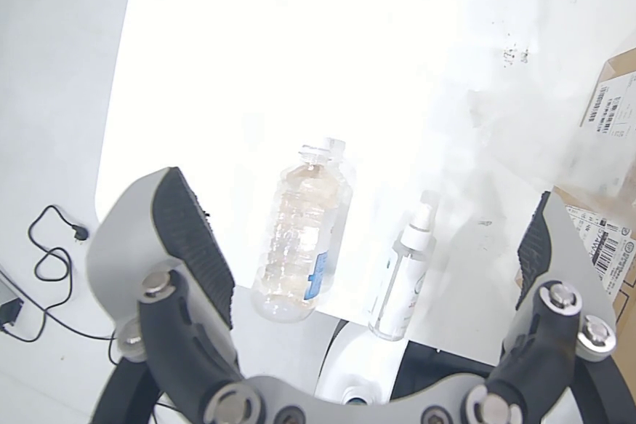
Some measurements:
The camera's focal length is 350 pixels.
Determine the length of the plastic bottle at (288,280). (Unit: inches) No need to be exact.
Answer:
About 7 in
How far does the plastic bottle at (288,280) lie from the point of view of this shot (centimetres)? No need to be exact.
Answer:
About 33 cm
